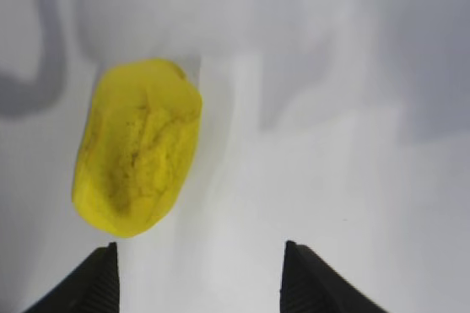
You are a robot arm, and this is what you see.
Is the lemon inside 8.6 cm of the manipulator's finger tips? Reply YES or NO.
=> YES
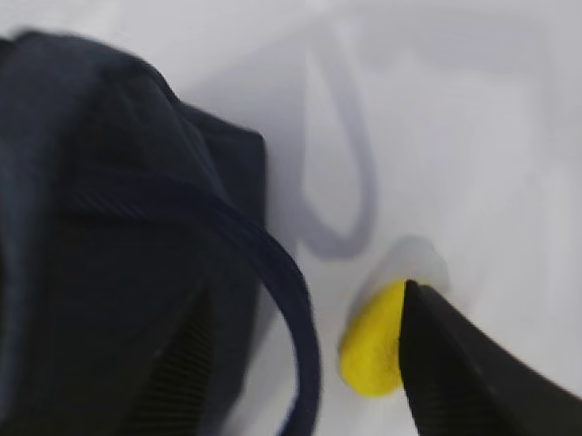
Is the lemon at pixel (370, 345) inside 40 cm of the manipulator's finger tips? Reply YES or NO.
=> YES
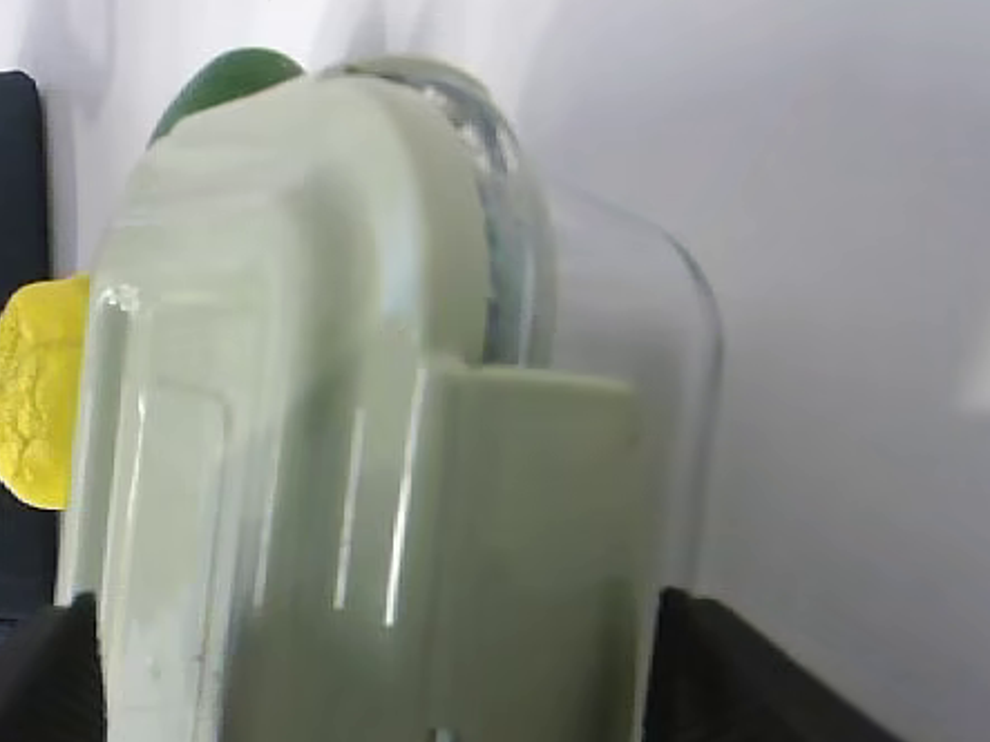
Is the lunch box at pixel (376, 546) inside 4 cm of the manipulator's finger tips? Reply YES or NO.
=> YES
